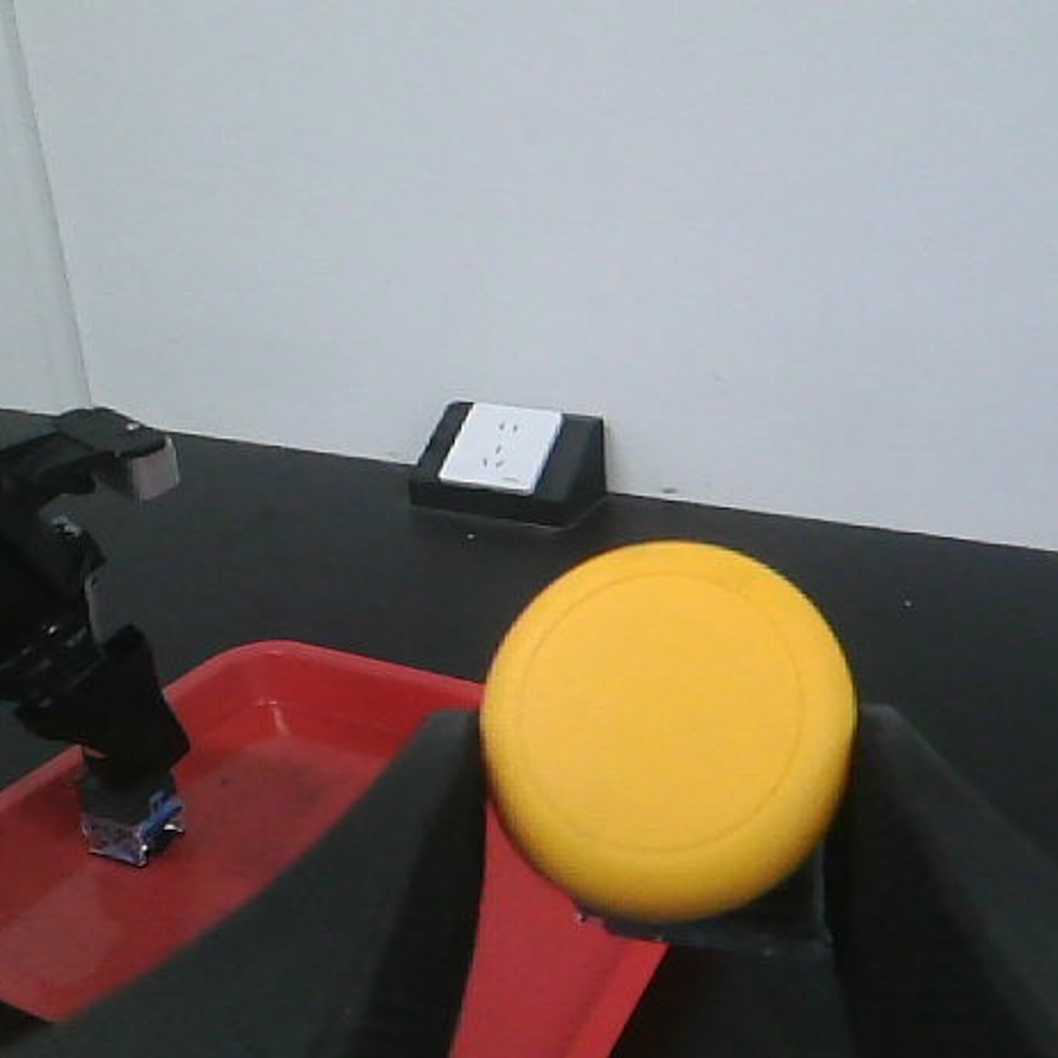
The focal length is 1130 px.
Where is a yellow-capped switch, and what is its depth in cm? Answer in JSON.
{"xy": [670, 684], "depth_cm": 11.0}
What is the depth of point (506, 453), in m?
0.94
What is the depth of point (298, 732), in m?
0.64
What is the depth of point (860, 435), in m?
0.90
